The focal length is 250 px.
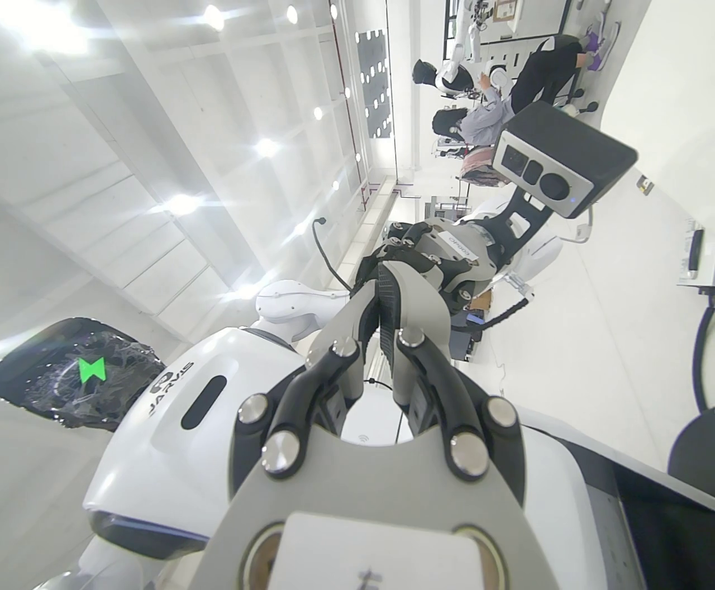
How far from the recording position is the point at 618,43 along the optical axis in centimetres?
159.9

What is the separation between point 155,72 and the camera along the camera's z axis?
8.965 feet

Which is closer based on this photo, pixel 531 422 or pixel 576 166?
pixel 576 166

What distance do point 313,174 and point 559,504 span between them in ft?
17.901

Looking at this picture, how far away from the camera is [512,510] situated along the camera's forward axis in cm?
4.9

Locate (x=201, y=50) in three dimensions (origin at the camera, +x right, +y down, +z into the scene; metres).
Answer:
(-2.176, -2.779, 3.062)

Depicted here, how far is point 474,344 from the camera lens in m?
4.748

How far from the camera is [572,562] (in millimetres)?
212

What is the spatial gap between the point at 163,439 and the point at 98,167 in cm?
371.6

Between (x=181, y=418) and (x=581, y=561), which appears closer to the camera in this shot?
(x=581, y=561)

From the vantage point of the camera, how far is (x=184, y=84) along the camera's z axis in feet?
9.744

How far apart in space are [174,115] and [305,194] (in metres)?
2.212

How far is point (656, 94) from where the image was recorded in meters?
0.301

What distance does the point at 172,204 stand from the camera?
3.157 metres

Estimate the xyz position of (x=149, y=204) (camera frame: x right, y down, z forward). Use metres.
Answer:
(-2.745, -0.862, 2.988)

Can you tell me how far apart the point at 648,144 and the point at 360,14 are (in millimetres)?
6838

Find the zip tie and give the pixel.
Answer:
[324,252]

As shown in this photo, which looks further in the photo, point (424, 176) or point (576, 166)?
point (424, 176)
